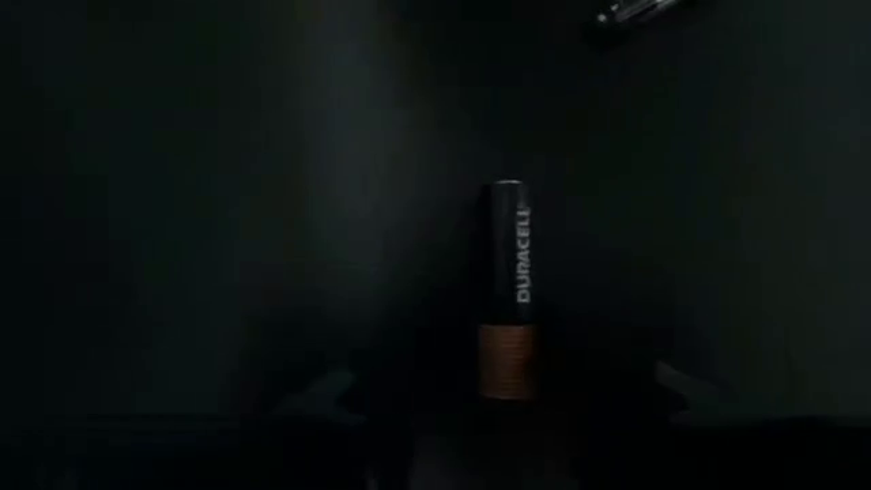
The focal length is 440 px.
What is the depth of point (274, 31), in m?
0.116
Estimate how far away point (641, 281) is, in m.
0.110
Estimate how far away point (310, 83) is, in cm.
11.5
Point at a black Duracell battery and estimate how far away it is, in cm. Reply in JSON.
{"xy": [506, 331], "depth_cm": 9.3}
